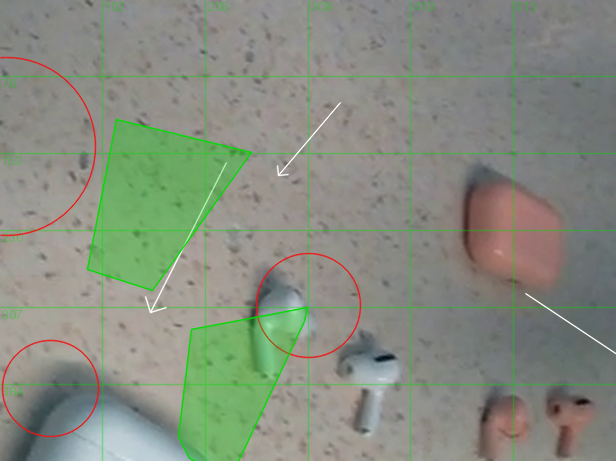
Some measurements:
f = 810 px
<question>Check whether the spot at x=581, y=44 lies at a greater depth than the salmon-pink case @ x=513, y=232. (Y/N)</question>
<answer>Y</answer>
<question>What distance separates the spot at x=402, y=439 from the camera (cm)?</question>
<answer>In camera coordinates, the spot at x=402, y=439 has a depth of 33.7 cm.</answer>
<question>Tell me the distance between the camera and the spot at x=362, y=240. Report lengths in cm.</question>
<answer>The distance between the lens and the spot at x=362, y=240 is 33.5 cm.</answer>
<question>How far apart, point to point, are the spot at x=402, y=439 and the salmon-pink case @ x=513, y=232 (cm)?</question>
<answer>The spot at x=402, y=439 and the salmon-pink case @ x=513, y=232 are 10.8 cm apart.</answer>
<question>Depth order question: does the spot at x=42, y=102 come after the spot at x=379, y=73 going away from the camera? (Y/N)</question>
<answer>N</answer>
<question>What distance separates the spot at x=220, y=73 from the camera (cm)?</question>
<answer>From where the picture was taken, the spot at x=220, y=73 is about 29.2 cm away.</answer>
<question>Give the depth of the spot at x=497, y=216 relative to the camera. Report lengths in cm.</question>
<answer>The camera sees the spot at x=497, y=216 at a depth of 37.4 cm.</answer>
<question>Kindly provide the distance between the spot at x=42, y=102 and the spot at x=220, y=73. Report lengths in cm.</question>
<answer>The spot at x=42, y=102 and the spot at x=220, y=73 are 7.4 cm apart.</answer>
